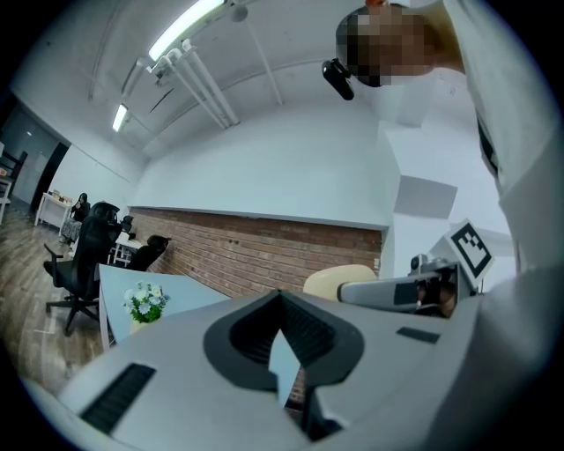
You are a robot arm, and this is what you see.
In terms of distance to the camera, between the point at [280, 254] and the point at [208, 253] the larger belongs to the point at [208, 253].
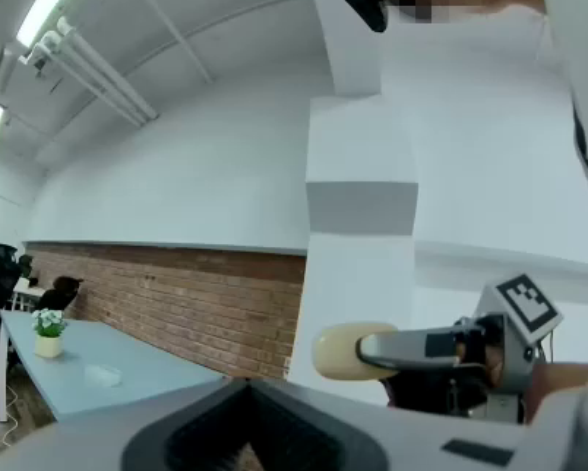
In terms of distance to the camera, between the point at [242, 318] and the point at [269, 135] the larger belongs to the point at [269, 135].
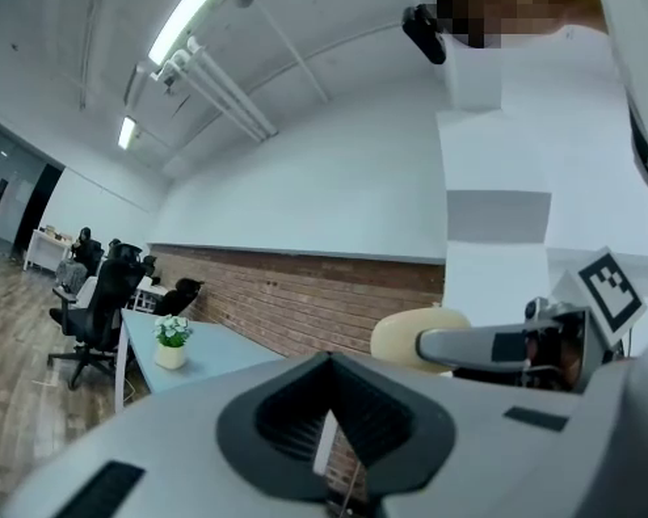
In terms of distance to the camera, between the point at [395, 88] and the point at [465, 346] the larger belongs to the point at [395, 88].
